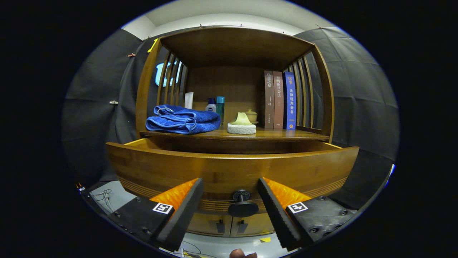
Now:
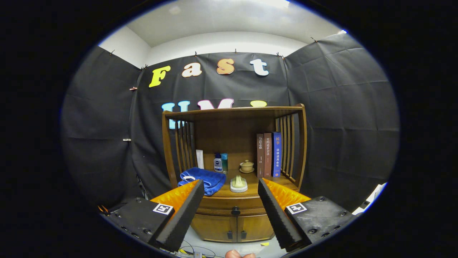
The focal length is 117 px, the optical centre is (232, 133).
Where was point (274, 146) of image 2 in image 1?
[286, 86]
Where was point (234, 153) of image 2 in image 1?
[234, 102]
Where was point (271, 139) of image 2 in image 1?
[282, 78]
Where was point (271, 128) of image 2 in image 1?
hidden
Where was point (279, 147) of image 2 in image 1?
[293, 89]
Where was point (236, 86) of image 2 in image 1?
hidden
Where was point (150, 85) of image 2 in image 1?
[149, 50]
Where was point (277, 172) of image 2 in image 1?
[292, 122]
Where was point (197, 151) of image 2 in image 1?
[187, 94]
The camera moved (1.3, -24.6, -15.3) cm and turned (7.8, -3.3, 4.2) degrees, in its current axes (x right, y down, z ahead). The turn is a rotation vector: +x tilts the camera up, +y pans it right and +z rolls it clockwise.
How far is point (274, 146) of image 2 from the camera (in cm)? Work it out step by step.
In image 1: (286, 86)
Lens distortion: too large to triangulate
Estimated depth ≈ 55.4 cm
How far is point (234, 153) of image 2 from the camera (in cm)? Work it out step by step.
In image 1: (234, 102)
Lens distortion: too large to triangulate
Estimated depth ≈ 74.5 cm
